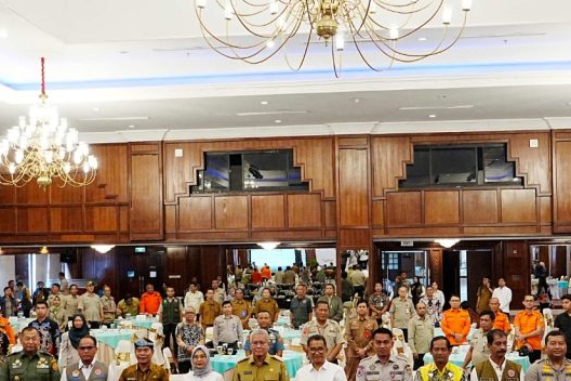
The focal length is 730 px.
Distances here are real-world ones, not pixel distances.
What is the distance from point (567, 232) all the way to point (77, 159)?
9.24m

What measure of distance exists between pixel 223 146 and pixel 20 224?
4610mm

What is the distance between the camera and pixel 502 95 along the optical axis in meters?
11.9

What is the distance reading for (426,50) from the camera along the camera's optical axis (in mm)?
10940

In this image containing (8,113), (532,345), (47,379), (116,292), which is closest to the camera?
(47,379)

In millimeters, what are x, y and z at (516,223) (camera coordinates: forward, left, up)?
(14205, -4487, -647)

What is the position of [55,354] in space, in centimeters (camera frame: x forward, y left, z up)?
(1025, 323, -231)

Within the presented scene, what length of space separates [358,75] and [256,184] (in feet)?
14.0

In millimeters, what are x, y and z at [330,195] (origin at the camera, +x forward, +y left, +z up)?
(14559, -891, -106)

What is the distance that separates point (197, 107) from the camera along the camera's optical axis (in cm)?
1254

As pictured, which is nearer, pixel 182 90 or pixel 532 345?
pixel 532 345

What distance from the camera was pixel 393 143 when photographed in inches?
572

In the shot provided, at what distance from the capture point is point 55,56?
11.2 meters

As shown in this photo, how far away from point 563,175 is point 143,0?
28.7ft

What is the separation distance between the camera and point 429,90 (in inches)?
448

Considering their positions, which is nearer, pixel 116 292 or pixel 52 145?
pixel 52 145

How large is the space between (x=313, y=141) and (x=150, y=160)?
333cm

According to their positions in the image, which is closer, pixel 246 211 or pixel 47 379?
pixel 47 379

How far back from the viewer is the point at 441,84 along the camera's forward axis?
36.9ft

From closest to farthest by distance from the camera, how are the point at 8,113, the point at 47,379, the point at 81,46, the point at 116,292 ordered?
the point at 47,379
the point at 81,46
the point at 8,113
the point at 116,292

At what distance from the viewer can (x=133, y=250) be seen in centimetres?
1794

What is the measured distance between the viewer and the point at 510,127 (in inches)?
559

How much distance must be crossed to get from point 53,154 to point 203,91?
275 cm
